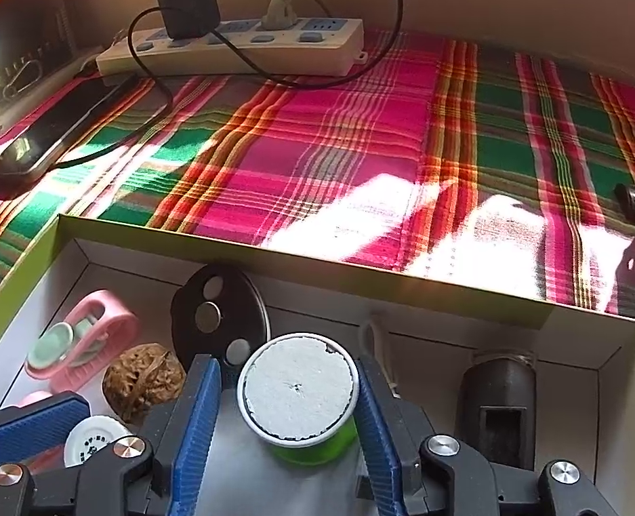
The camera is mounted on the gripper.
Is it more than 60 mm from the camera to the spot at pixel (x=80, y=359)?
Yes
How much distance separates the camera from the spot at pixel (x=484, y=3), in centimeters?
30.8
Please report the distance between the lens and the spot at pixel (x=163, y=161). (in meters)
0.236
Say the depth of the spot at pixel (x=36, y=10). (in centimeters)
35.3
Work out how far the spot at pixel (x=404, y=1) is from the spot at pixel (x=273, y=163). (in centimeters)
24.4
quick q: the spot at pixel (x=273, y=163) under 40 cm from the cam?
Yes
